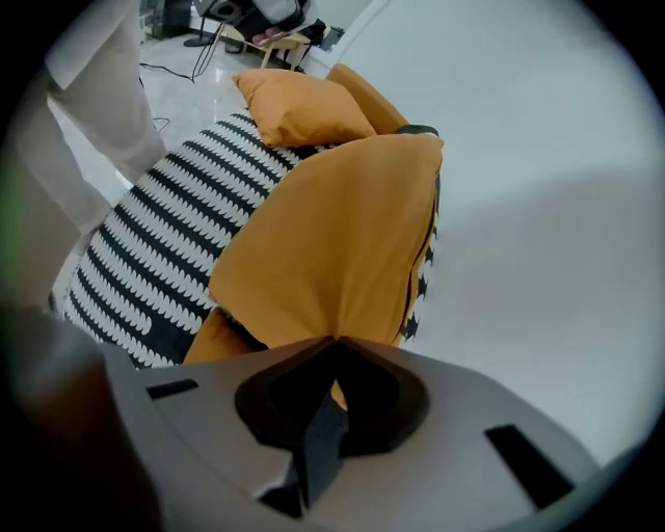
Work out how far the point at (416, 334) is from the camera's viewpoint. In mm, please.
About 186 mm from the camera.
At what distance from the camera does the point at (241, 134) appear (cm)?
Roughly 34.6 cm from the viewpoint.
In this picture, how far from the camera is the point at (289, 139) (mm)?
The camera is 386 mm from the point at (289, 139).
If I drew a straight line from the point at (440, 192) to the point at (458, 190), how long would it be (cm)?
Around 5.5 cm, point to point.
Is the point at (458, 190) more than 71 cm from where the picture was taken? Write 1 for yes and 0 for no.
0
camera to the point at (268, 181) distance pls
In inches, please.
It's roughly 14.7 in from the lens.
